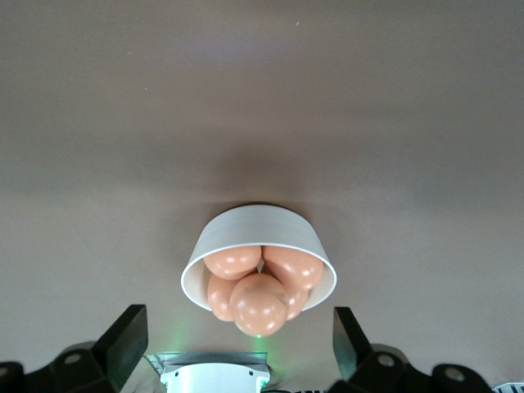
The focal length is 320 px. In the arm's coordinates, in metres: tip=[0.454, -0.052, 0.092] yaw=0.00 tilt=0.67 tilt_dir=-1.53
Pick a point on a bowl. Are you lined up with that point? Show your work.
Bowl: at (261, 226)
Spot straight below the gripper: (243, 236)
Offset right in the picture ≈ 0.012 m
Offset up in the picture ≈ -0.007 m, after correcting for the viewing angle (in raw pixels, the point is above the landing spot)
Picture right, in the arm's axes = (cos(yaw), sin(yaw)) = (cos(0.00), sin(0.00)) = (1.000, 0.000)
Picture up, in the arm's axes = (-sin(yaw), cos(yaw)) = (0.000, 1.000)
Move = offset right · picture right + offset up · picture up = 0.012 · (1.000, 0.000) + (-0.007) · (0.000, 1.000) = (0.012, -0.007) m
New position = tip + move = (0.454, -0.052) + (0.012, -0.007) = (0.466, -0.059) m
Distance to move = √(0.012² + (-0.007)²) = 0.014 m
Lined up (within 0.02 m)? 0.014 < 0.02, so yes
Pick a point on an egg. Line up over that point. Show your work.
Egg: at (259, 304)
Spot straight below the gripper: (243, 236)
Offset right in the picture ≈ 0.009 m
Offset up in the picture ≈ -0.039 m
Picture right, in the arm's axes = (cos(yaw), sin(yaw)) = (cos(0.00), sin(0.00)) = (1.000, 0.000)
Picture up, in the arm's axes = (-sin(yaw), cos(yaw)) = (0.000, 1.000)
Move = offset right · picture right + offset up · picture up = 0.009 · (1.000, 0.000) + (-0.039) · (0.000, 1.000) = (0.009, -0.039) m
New position = tip + move = (0.454, -0.052) + (0.009, -0.039) = (0.463, -0.091) m
Distance to move = √(0.009² + (-0.039)²) = 0.040 m
Lined up to begin with (within 0.02 m)? 0.040 ≥ 0.02, so no
